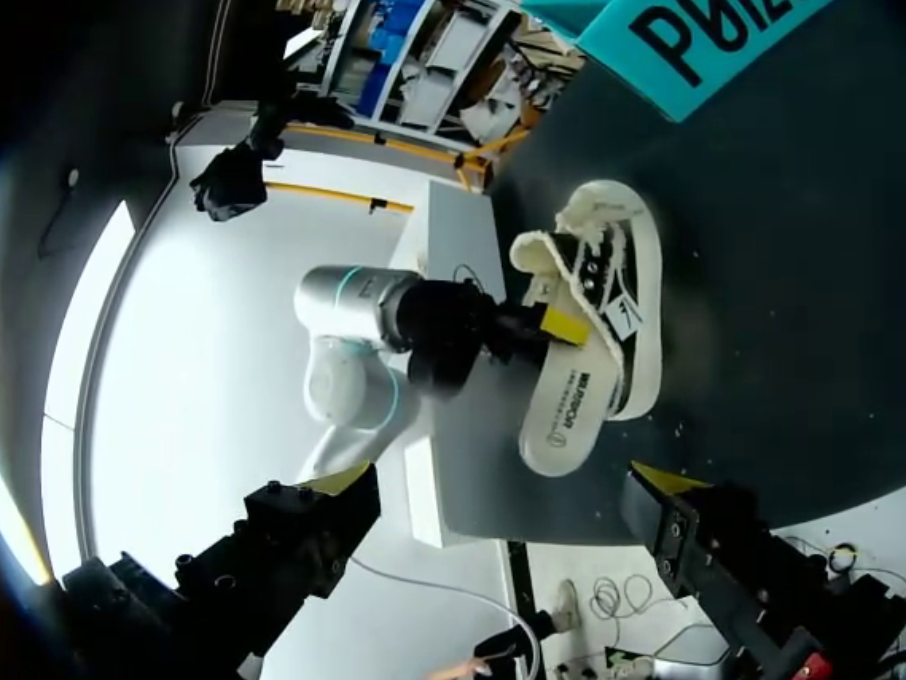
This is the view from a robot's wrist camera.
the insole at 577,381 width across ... 2.4 in
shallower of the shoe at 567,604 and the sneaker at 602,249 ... The sneaker
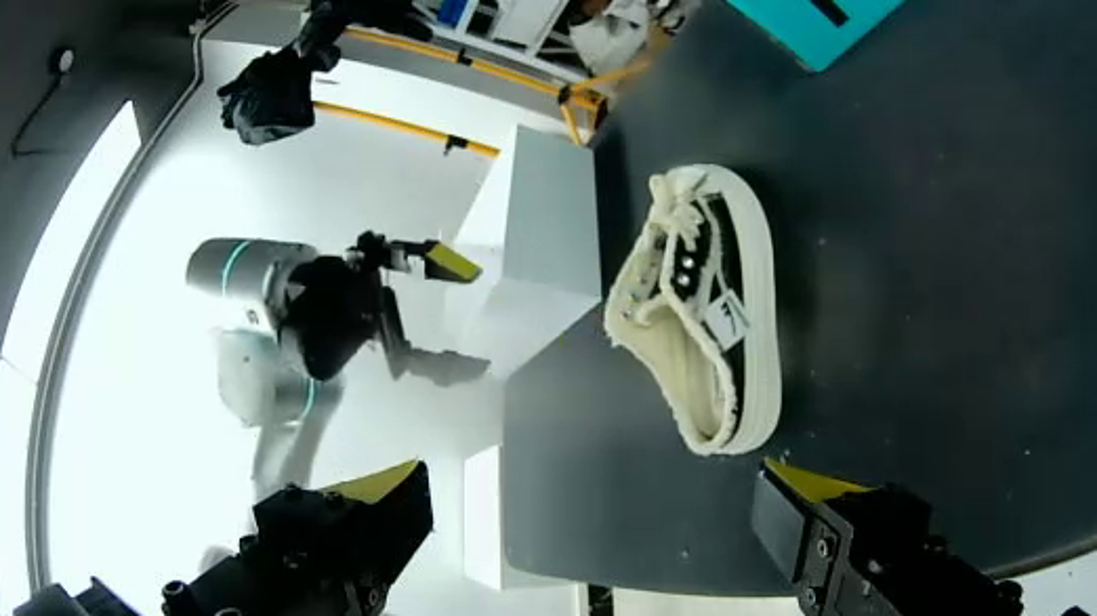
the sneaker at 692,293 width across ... 5.4 in
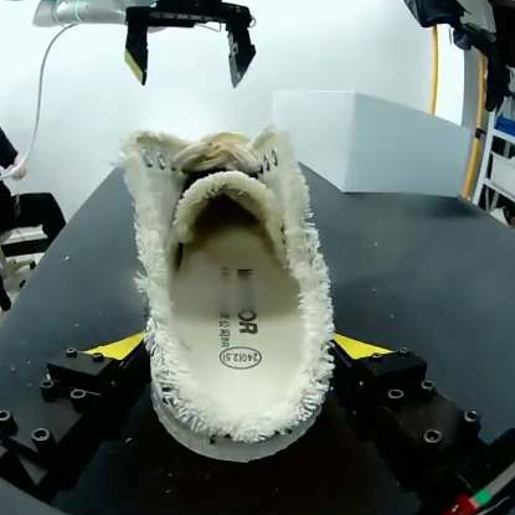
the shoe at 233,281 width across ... 2.7 in
